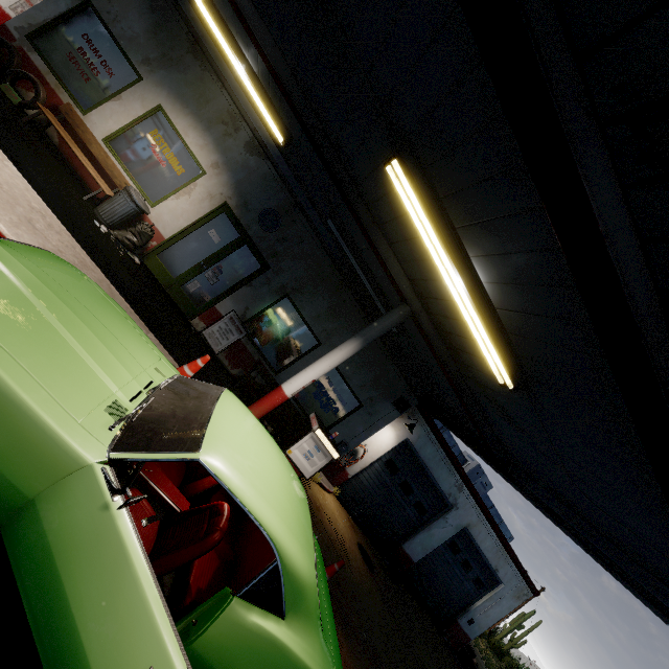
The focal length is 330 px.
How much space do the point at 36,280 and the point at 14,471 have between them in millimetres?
1475

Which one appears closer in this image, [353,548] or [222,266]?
[222,266]

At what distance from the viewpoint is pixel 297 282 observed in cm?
905

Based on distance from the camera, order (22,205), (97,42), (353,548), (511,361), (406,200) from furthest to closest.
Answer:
(353,548), (97,42), (22,205), (511,361), (406,200)

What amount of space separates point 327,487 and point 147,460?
9365 millimetres

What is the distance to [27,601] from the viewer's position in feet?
6.14

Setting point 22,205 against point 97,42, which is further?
point 97,42

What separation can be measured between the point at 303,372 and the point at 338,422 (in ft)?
16.0

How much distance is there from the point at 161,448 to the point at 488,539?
48.5 ft

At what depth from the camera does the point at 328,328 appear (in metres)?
9.43

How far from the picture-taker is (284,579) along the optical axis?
102 inches

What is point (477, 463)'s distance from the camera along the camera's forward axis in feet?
44.1

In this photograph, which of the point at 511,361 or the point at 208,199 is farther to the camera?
the point at 208,199

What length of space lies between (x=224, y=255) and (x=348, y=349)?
4935 millimetres

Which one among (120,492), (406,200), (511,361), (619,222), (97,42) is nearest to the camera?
(619,222)

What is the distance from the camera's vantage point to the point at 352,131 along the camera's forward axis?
4.12 meters

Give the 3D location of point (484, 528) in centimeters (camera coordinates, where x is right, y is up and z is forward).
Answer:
(577, -746, 1288)

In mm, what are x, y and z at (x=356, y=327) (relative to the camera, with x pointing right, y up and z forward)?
(643, 194, 9570)

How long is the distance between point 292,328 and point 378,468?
6.11 meters

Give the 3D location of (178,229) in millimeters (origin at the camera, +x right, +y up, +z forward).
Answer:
(-3873, 2603, 8289)

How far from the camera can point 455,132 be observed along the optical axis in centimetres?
261

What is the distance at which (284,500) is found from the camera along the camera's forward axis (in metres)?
2.97

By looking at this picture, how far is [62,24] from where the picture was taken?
23.7 ft
